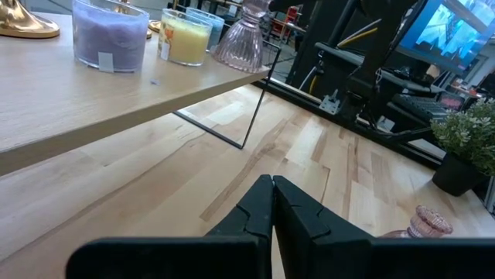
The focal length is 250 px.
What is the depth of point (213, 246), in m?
0.04
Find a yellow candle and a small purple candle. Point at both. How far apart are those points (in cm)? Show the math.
Yellow candle: pixel (184, 30), depth ≈ 24.8 cm
Small purple candle: pixel (109, 22), depth ≈ 17.7 cm
Difference across the image ≈ 4.4 cm
Depth difference = 24.8 - 17.7 = 7.1 cm
Straight-line distance = sqrt(difference across the image^2 + depth difference^2) = sqrt(4.4^2 + 7.1^2) = 8.4 cm
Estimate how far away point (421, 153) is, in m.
0.69
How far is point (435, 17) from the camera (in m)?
0.95
